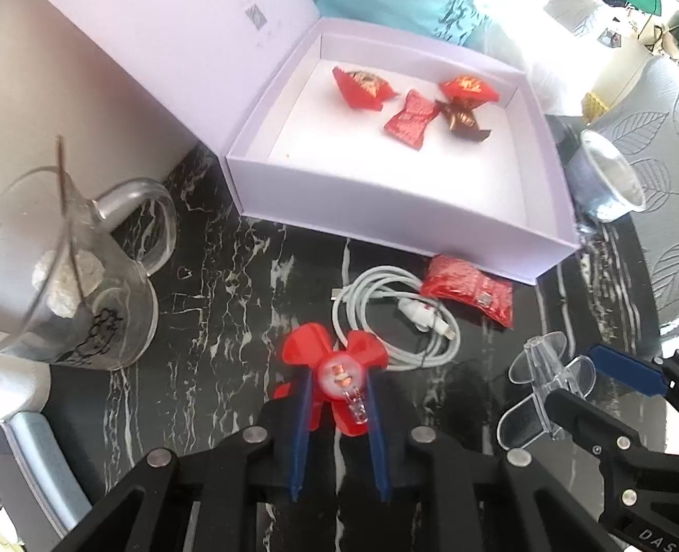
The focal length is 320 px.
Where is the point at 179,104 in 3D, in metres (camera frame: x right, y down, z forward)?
(-0.082, -0.089, 0.129)

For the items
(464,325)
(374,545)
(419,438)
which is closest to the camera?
(419,438)

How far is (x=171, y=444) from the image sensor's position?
149 mm

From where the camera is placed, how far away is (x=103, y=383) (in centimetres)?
15.4

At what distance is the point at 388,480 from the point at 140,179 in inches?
6.10

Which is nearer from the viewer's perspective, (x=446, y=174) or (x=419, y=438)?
(x=419, y=438)

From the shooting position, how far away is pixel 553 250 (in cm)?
16.8

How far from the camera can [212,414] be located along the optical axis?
0.160 m

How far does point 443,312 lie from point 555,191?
0.129 metres

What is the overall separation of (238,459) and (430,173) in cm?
23.4

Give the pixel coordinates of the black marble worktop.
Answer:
(225,286)

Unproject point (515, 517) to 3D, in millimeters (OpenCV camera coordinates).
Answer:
(37, 51, 44)

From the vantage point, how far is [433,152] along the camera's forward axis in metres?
0.244

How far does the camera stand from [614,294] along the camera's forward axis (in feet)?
0.714

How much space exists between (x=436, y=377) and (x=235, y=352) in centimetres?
12.4

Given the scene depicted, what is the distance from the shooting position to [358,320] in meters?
0.190

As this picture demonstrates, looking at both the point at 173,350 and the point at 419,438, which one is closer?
the point at 419,438

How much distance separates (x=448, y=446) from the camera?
0.068m
